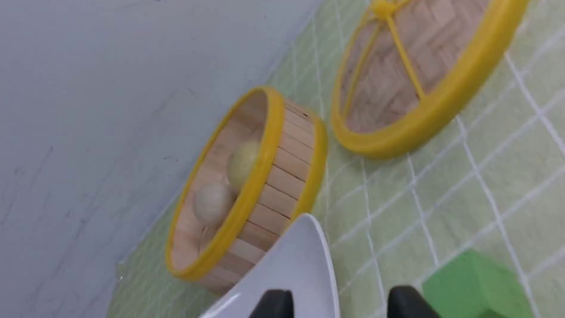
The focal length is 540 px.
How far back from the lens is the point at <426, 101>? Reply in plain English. The point at <426, 101> lies at roughly 38cm from the camera.
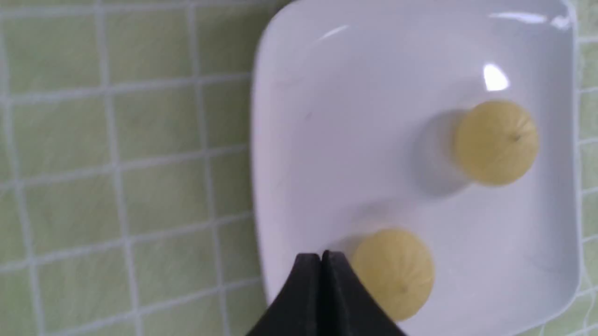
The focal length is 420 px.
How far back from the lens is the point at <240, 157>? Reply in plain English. The point at <240, 157> lies at roughly 26cm from the camera.
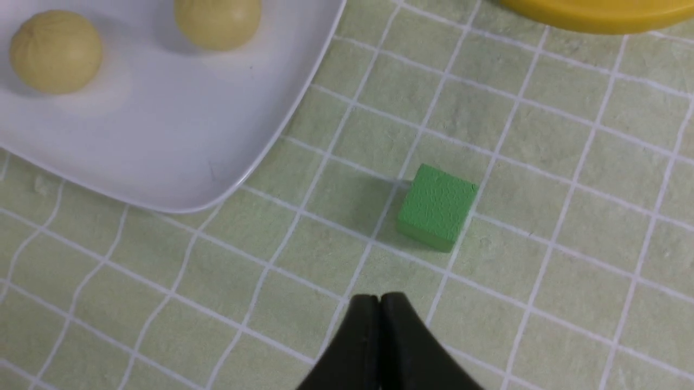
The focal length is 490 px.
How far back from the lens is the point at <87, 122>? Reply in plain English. The point at <87, 122> lies at roughly 33cm from the camera.
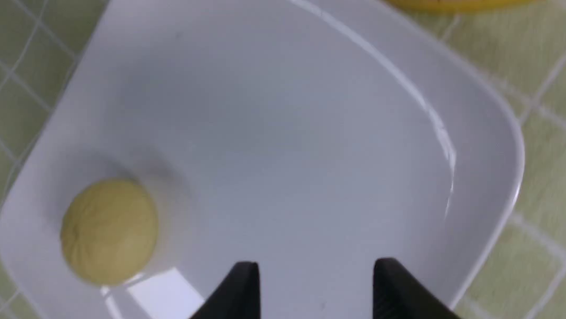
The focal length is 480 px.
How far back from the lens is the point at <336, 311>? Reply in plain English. The point at <336, 311> lies at roughly 24cm from the camera.
